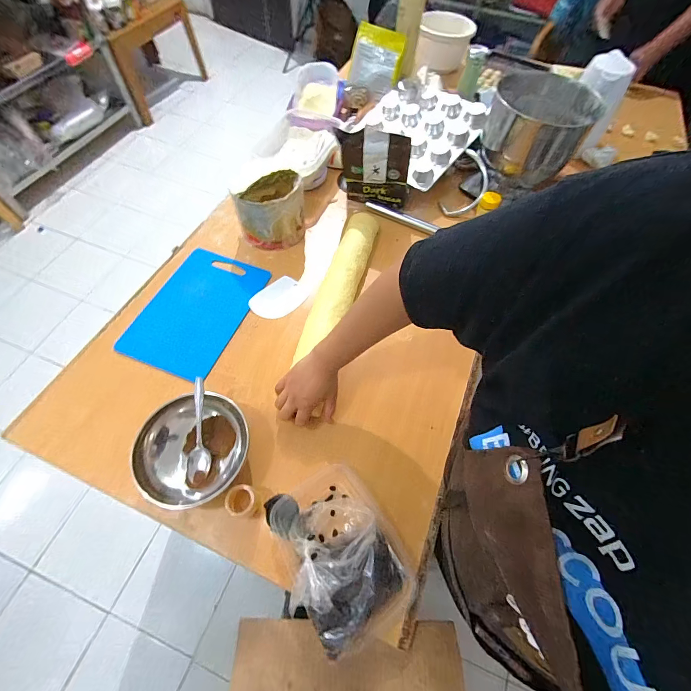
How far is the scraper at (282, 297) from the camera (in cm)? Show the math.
Edge pixels: (255, 315), (301, 282)
Actual size ≈ 12.2 cm
Size in pixels = sqrt((301 - 255)^2 + (315 - 282)^2) = 57 px
Focal length ≈ 340 px
Depth = focal length * actual size / size in pixels = 340 * 12.2 / 57 = 72.8 cm
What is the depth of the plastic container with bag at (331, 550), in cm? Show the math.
Edge pixels: (303, 484), (381, 637)
Actual size ≈ 24.7 cm
Size in pixels = sqrt((381 - 303)^2 + (637 - 484)^2) = 172 px
Depth = focal length * actual size / size in pixels = 340 * 24.7 / 172 = 48.8 cm
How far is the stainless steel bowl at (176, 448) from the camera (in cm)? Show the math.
Edge pixels: (131, 450), (248, 450)
Actual size ≈ 18.7 cm
Size in pixels = 248 - 131 = 117 px
Depth = focal length * actual size / size in pixels = 340 * 18.7 / 117 = 54.3 cm
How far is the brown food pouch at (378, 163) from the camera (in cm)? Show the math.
Edge pixels: (372, 127), (373, 202)
Actual size ≈ 17.6 cm
Size in pixels = sqrt((373 - 372)^2 + (202 - 127)^2) = 75 px
Depth = focal length * actual size / size in pixels = 340 * 17.6 / 75 = 79.8 cm
